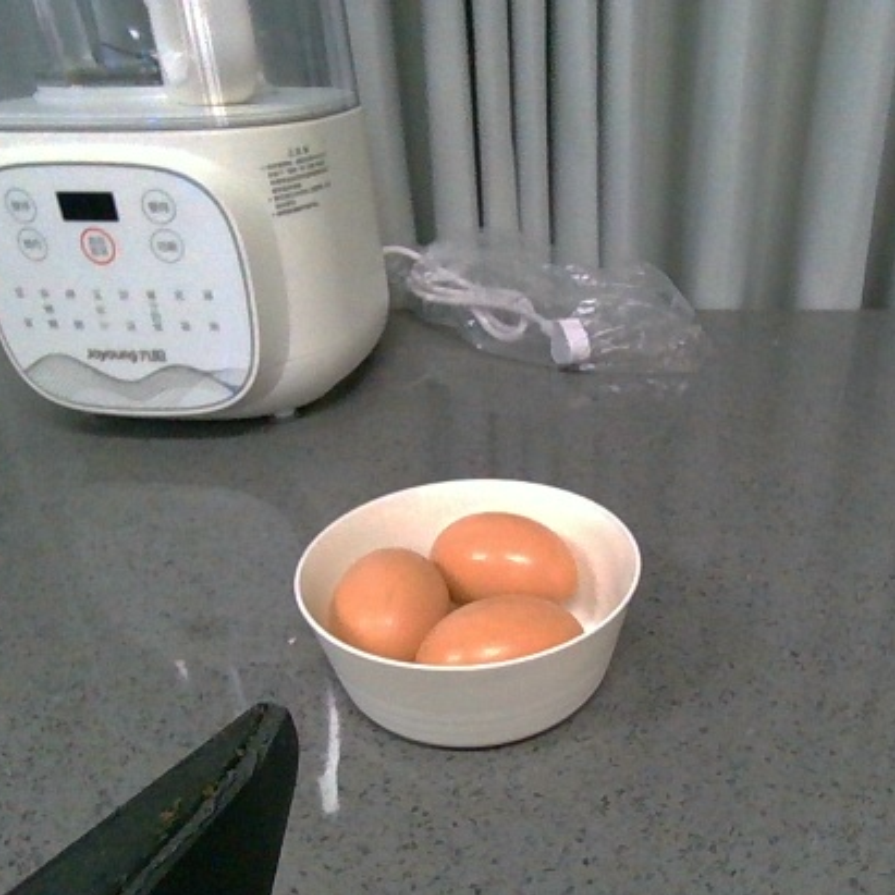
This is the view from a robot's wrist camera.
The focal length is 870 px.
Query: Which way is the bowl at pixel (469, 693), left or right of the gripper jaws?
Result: left
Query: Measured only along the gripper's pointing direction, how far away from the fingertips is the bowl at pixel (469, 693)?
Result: about 12.4 centimetres
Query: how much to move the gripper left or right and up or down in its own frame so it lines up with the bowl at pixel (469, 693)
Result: left 3.6 centimetres / down 10.1 centimetres
